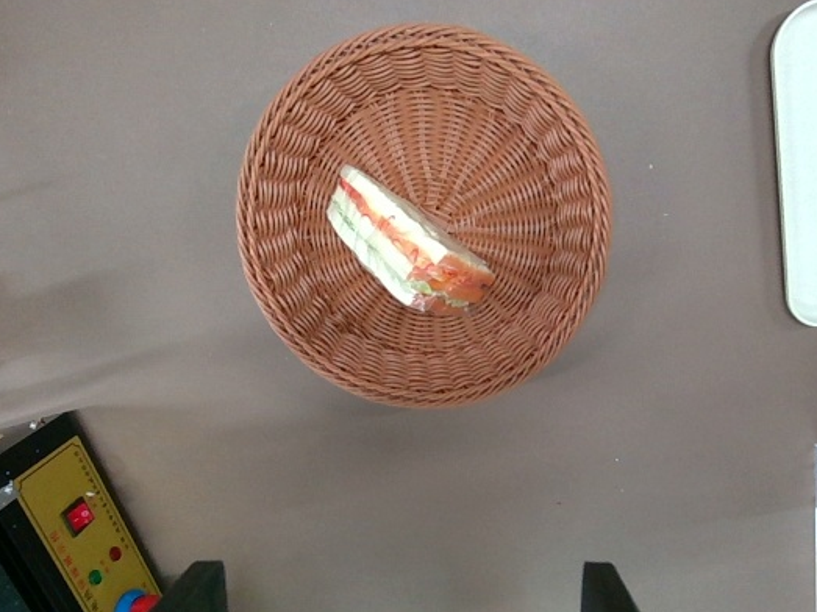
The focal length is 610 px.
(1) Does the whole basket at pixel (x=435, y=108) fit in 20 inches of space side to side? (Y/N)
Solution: Y
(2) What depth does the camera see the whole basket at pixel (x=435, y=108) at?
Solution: 19.1 inches
